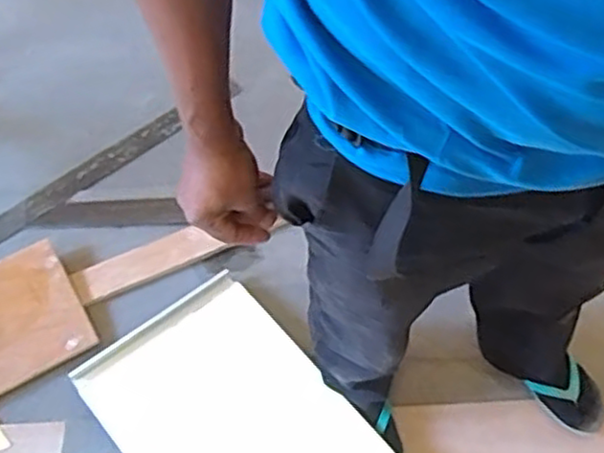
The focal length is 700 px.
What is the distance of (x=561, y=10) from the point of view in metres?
0.278

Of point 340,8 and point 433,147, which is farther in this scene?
point 433,147

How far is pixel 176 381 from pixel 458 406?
0.494 metres

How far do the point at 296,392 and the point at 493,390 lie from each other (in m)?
0.350

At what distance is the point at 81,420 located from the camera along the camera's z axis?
120.0 centimetres

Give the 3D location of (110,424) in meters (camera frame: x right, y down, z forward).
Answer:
(-0.324, 0.335, 1.145)

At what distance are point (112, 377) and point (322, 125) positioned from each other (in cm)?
84.7

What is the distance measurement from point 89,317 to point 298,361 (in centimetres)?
40.4

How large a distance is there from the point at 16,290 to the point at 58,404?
0.236m

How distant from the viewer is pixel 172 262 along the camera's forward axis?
1336 mm

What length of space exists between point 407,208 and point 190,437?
0.845 metres

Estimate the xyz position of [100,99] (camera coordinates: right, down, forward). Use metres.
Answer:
(-0.441, -0.275, 1.530)

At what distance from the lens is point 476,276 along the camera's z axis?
0.640 m

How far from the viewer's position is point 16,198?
1416 millimetres

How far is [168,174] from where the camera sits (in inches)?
56.10

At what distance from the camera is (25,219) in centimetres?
140.1

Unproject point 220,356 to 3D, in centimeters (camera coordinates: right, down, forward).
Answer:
(-14.6, 23.3, 122.7)

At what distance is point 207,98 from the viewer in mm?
546

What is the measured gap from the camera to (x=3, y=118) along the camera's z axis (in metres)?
1.509
